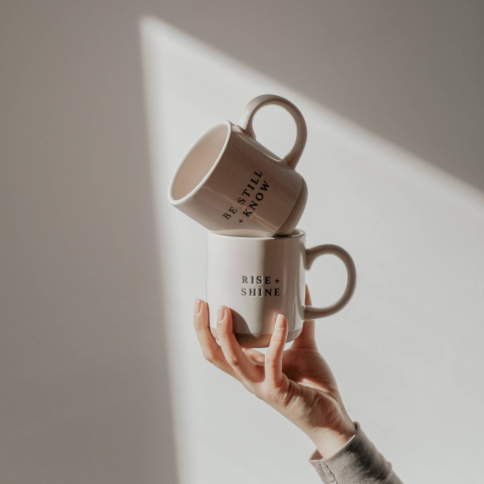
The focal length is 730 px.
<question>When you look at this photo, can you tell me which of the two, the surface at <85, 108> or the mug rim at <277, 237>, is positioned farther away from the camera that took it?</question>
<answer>The surface at <85, 108> is more distant.</answer>
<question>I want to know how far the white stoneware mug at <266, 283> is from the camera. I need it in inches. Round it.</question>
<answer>That's 25 inches.</answer>
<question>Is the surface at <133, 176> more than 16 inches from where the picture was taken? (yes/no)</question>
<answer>Yes</answer>
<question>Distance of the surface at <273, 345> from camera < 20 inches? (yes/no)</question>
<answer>No</answer>
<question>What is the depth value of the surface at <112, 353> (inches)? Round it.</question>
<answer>The camera is 35 inches from the surface at <112, 353>.</answer>
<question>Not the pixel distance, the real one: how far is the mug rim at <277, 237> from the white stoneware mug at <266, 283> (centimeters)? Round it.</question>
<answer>I get 4 centimeters.</answer>
